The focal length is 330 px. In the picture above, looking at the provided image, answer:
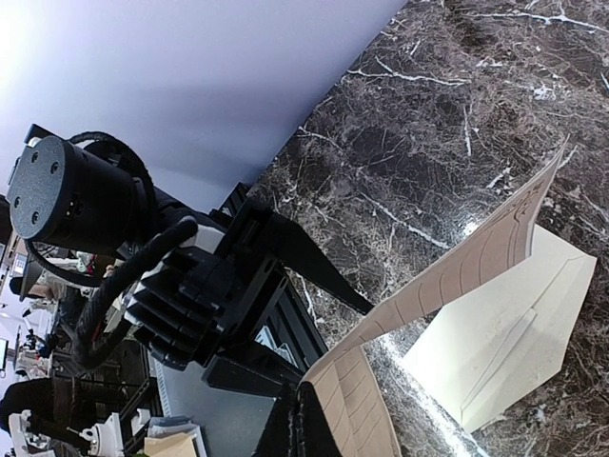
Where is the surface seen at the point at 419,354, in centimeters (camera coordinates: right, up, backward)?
(14.1, -14.3, -33.7)

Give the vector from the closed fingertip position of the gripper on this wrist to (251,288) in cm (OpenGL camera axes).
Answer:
(-2.3, 2.1, -7.4)

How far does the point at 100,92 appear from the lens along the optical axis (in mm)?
505

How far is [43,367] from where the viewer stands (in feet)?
7.118

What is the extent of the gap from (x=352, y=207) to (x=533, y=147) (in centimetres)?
27.7

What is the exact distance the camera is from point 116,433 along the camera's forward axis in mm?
742

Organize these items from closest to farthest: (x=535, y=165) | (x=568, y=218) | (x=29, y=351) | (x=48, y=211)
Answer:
(x=48, y=211) → (x=568, y=218) → (x=535, y=165) → (x=29, y=351)

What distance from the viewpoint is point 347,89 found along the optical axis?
602 millimetres

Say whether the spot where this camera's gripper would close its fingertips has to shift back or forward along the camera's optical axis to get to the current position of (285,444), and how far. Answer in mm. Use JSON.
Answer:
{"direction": "back", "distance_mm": 32}

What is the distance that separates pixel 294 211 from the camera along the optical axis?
1.916 ft

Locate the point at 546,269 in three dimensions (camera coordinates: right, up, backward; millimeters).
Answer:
(258, -42, -265)

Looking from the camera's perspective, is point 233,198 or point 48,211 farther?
point 233,198

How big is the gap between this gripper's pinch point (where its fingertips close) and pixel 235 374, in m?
0.076

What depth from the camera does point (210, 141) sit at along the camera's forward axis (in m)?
0.657

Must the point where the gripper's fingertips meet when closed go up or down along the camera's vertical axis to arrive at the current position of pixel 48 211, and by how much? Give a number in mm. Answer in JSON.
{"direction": "up", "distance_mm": 60}

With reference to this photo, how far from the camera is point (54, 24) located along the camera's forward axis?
1.278 feet

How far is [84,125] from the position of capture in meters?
0.526

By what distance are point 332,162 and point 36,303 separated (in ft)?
11.353

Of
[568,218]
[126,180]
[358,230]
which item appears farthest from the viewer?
[358,230]

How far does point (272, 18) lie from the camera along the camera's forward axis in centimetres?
54.5

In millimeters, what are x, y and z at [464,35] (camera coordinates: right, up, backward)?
(287, 328, -435)

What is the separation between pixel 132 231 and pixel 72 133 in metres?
0.524

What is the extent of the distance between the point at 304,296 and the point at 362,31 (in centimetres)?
56.2

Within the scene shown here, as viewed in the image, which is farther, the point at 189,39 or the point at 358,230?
the point at 189,39

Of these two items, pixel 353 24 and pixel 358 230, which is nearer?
pixel 358 230

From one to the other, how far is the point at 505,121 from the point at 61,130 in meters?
0.757

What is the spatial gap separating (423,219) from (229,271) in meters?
0.307
